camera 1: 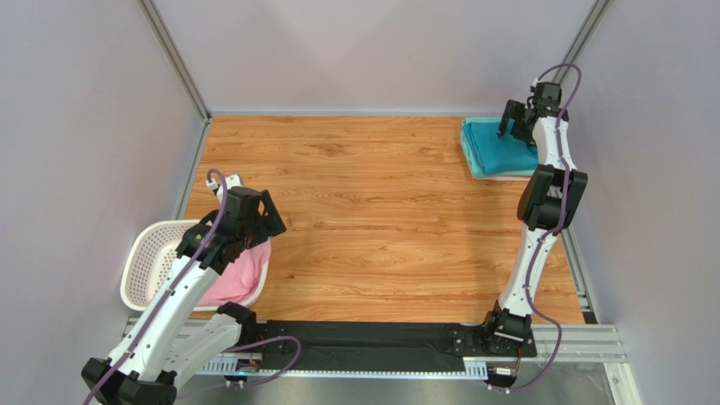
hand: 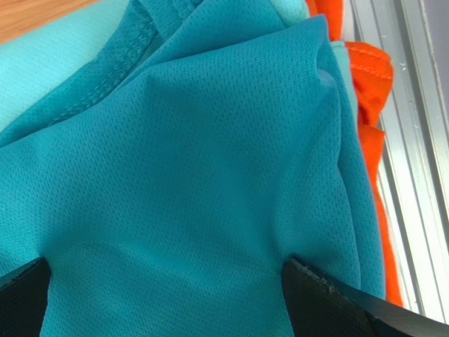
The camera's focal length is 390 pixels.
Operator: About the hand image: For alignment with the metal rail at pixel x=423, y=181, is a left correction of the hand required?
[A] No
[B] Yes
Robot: [A] No
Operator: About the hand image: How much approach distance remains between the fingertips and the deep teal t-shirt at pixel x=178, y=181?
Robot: 0.018 m.
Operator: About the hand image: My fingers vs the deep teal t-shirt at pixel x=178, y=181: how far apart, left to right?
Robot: Right 0.004 m.
